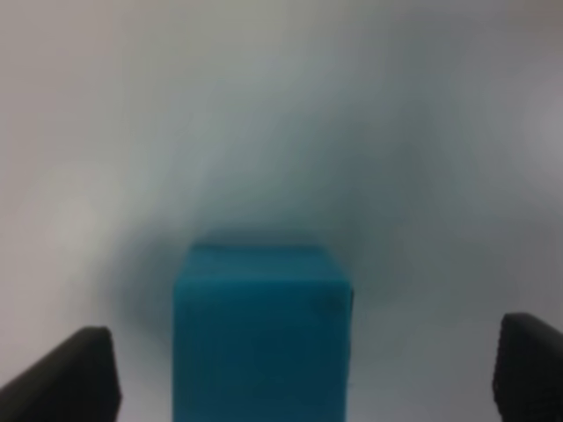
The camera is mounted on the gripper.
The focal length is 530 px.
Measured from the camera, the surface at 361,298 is six inches away.
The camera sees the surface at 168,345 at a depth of six inches.
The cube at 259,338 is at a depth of four inches.
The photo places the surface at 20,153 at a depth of six inches.
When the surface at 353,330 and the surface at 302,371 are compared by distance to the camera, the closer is the surface at 302,371.
